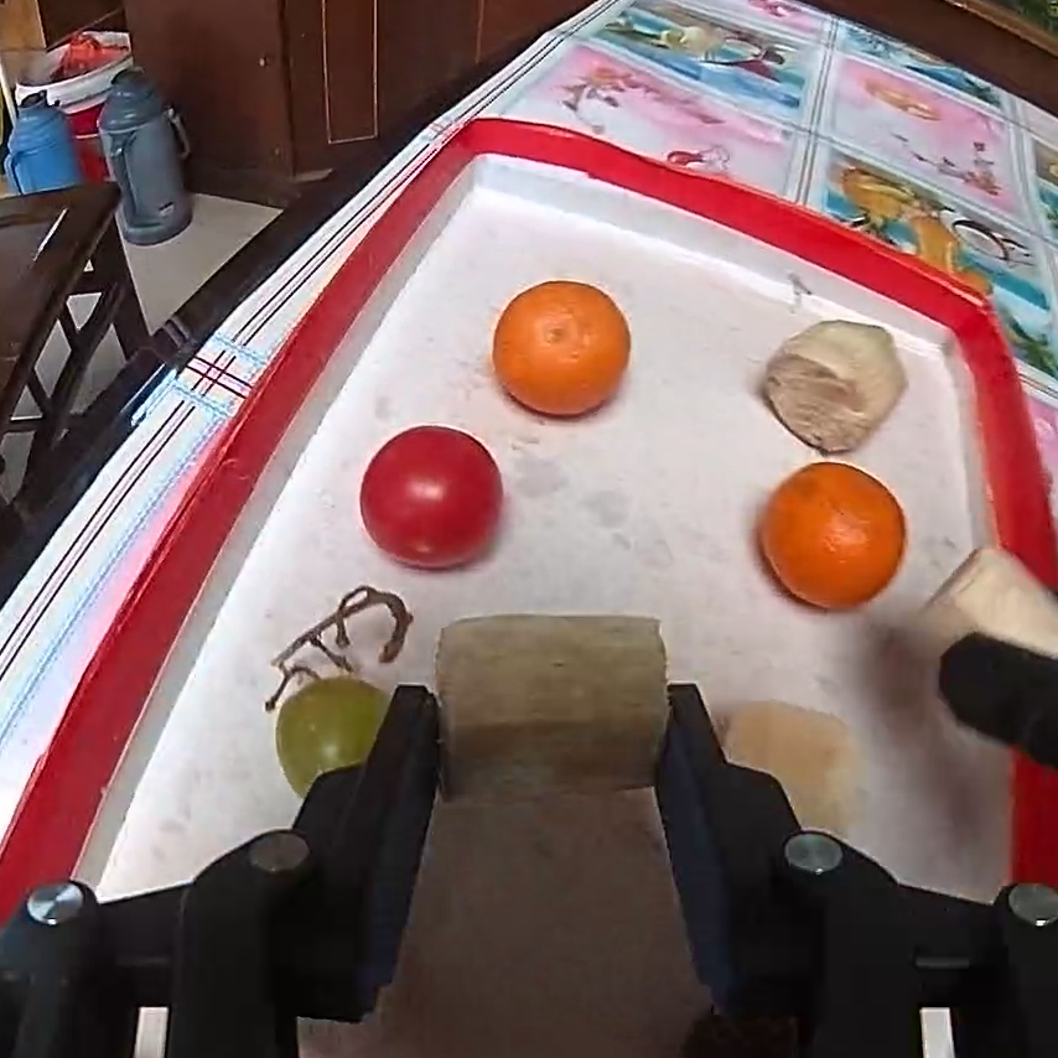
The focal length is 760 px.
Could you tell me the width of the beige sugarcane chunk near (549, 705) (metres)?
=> 0.032
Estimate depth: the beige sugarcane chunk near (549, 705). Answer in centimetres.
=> 10.1
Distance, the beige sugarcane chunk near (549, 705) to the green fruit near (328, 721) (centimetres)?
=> 4.9
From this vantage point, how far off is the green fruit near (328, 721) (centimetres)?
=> 12.9
